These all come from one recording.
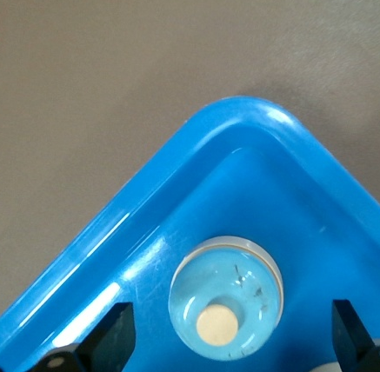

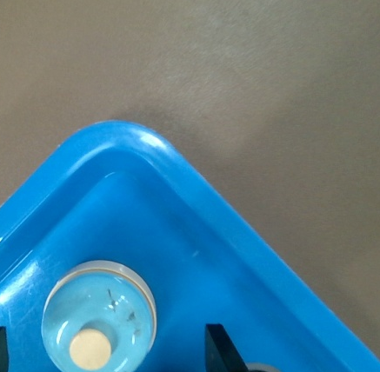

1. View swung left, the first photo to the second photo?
no
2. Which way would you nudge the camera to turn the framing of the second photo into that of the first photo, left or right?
left
